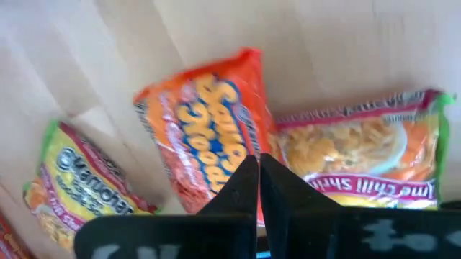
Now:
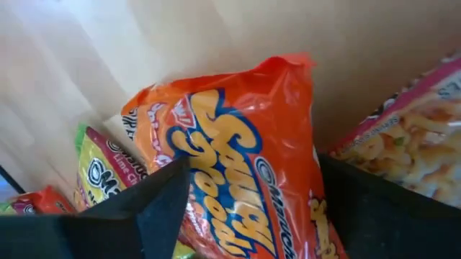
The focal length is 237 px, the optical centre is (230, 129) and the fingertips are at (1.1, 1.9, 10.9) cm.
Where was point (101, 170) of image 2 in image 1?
[73, 156]
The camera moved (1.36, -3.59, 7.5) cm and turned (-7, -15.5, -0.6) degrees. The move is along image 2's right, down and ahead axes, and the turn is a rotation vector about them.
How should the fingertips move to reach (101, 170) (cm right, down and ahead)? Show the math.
In image 1: (73, 156)
Lens distortion: small
Without the rotation = (73, 156) rotated by (7, 15.5, 0.6) degrees = (153, 124)
Shift in x = 153 − 101 = 52 px
Pixels from centre = 153 − 230 = -77 px
Depth = (focal length × move right − pixels from centre × move ahead) / shift = (237 × 1.36 − (-77) × 7.5) / 52 = (322.32 − (-577.5)) / 52 = 899.82 / 52 = 17.3 cm
Right of the camera = (x − centre x) × depth / focal length = (101 − 230) × 17.3 / 237 = -9.4 cm
Down from the camera = (y − centre y) × depth / focal length = (170 − 129) × 17.3 / 237 = 3.0 cm
From the fingertips = (right, down, depth) − fingertips = (-9.4, 3.0, 17.3) − (1.1, 1.9, 10.9) = (-10.5, 1.1, 6.4) cm
Between the fingers? no
